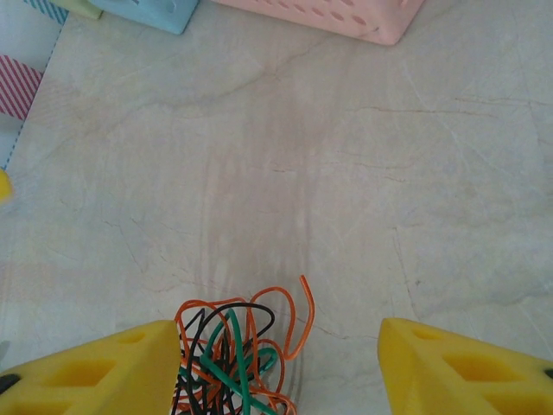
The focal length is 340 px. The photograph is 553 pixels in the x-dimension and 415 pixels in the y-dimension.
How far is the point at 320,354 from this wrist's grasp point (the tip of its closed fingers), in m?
0.089

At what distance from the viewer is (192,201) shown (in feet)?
0.827

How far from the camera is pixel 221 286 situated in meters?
0.218

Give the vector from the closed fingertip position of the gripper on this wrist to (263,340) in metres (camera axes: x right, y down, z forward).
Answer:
(-0.007, 0.035, 0.089)

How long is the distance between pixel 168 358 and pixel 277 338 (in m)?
0.108

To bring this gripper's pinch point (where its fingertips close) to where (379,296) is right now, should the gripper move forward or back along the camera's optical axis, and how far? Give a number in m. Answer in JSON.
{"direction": "forward", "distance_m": 0.067}

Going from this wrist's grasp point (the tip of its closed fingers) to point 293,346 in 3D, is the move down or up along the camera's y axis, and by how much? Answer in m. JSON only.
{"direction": "down", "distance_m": 0.038}

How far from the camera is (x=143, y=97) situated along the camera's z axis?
326 millimetres

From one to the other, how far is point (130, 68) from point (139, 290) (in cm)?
23.5

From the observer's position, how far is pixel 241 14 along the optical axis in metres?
0.267

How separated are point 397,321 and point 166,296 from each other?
19.7 centimetres

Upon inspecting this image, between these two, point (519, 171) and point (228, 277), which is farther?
point (228, 277)

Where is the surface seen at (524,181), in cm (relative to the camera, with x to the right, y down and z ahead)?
(10.2, -1.1, 13.6)

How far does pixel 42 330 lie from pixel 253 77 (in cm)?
32.6

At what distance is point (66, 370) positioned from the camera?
0.069 metres

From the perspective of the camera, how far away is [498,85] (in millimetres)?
149

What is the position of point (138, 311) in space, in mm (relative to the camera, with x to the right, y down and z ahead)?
(-103, 79, 261)

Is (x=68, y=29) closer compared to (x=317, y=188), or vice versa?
(x=317, y=188)

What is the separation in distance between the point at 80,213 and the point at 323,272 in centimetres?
28.4

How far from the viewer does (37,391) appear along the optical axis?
6.0 centimetres

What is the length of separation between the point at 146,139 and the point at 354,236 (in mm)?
221

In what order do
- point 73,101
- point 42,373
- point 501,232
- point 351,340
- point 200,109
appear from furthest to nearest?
point 73,101
point 200,109
point 351,340
point 501,232
point 42,373

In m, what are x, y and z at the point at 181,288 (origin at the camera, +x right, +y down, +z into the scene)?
(-0.064, 0.056, 0.238)

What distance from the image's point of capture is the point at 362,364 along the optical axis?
0.157m

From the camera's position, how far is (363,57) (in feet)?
0.634

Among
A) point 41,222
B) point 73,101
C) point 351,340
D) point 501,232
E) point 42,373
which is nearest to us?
point 42,373

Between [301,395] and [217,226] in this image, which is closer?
[301,395]
